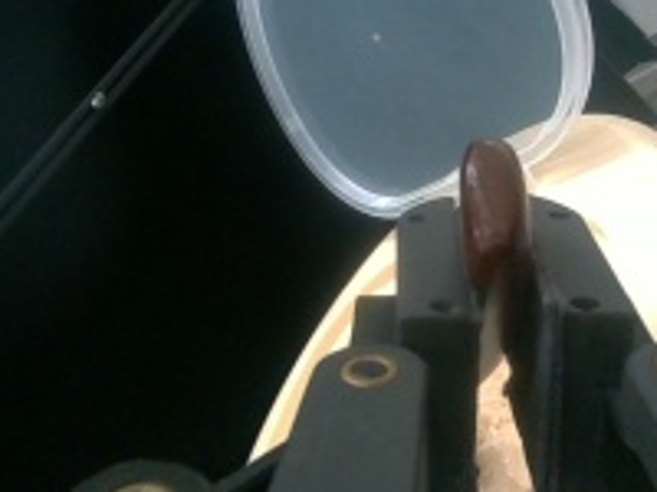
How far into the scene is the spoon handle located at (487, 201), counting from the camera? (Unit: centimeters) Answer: Roughly 9 centimetres.
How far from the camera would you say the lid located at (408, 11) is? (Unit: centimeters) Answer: I'd say 22 centimetres.
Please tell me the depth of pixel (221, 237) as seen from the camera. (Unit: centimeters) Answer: Close to 130 centimetres.
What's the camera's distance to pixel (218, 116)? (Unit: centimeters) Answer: Close to 132 centimetres.
